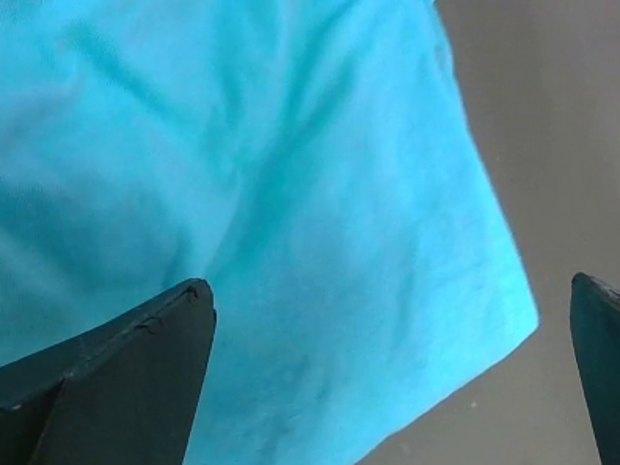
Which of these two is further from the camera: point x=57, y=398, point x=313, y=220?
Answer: point x=313, y=220
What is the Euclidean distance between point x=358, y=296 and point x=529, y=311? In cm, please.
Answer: 8.3 centimeters
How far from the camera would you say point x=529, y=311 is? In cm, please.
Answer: 23.2 centimeters
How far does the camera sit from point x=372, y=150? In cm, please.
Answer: 20.7 centimeters
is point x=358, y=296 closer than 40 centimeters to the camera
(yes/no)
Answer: yes
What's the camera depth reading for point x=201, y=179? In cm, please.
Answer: 18.0 centimeters
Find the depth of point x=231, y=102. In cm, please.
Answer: 19.0 centimeters
